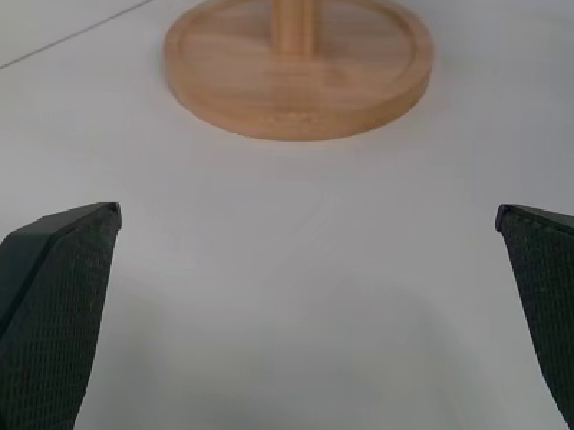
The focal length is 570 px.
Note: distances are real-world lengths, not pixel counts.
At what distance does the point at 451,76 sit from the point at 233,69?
101 millimetres

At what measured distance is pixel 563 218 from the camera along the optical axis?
9.2cm

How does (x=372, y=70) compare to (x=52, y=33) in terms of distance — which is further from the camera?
(x=52, y=33)

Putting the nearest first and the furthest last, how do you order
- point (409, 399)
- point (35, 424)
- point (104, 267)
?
point (35, 424) → point (104, 267) → point (409, 399)

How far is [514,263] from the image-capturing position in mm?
101

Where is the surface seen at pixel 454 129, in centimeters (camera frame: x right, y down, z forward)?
(6.9, -3.5, 23.5)

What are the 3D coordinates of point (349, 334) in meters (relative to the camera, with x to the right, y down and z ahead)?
(0.017, 0.032, 0.155)

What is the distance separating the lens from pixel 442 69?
267 mm

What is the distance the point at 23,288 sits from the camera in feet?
0.22

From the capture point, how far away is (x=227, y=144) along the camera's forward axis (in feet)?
0.75

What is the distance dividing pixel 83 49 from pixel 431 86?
0.17 m

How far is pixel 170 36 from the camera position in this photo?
0.27m

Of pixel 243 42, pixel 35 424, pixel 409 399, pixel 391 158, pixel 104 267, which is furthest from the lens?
pixel 243 42

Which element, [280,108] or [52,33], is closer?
[280,108]

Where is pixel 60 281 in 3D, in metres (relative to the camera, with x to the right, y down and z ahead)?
(-0.031, 0.009, 0.076)

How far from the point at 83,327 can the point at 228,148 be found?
0.15 meters

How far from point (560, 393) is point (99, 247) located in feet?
0.24

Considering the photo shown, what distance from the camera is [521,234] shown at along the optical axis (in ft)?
0.32

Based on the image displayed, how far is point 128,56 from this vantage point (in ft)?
0.91

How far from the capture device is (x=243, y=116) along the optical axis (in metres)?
0.23

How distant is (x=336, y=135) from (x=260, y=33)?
0.244 feet

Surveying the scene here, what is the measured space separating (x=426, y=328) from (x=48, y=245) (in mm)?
109

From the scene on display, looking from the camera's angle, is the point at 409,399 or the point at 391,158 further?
the point at 391,158
